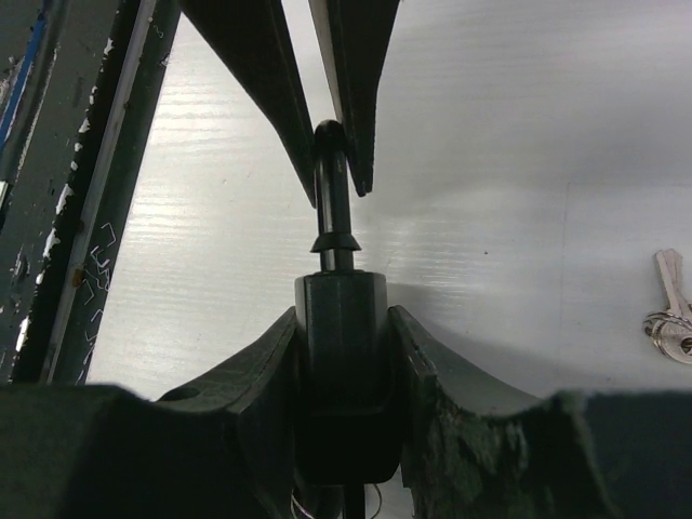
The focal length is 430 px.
In this photo, of point <257, 269> and point <328, 368>, the one closer to the camera is point <328, 368>.
From the viewpoint of this photo, point <639, 370> is 126 mm away.
Measured from the camera, point <430, 223> is 157 mm away.
How much farther point <48, 351> is than point <479, 200> from the camera: 61 mm.
Straight-line distance, point <48, 351> to point <430, 223>: 202 mm.
Looking through the camera, point <115, 226> is about 228 mm away.
The distance separating point <328, 368> and point <479, 200> is roughly 89 mm.
